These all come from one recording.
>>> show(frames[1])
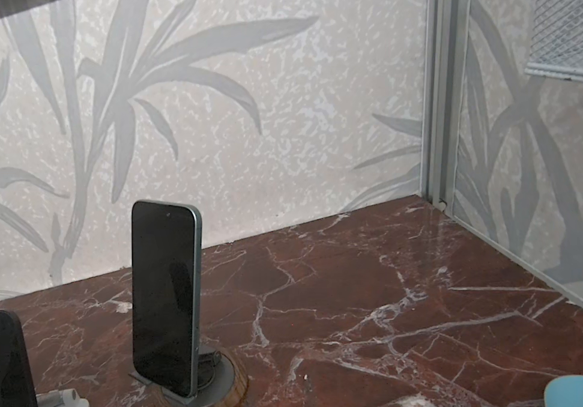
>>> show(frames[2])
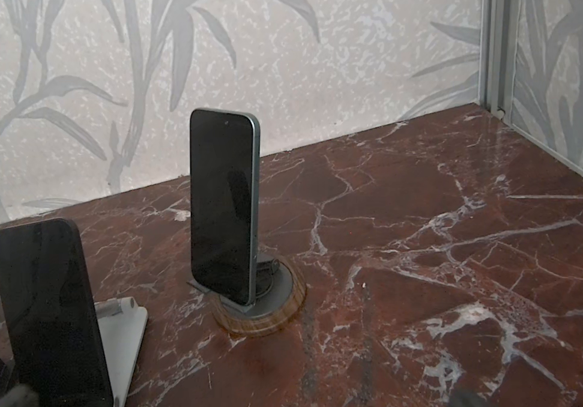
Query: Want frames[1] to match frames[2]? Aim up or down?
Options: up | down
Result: down
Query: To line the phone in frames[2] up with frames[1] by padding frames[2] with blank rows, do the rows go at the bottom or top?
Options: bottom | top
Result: top
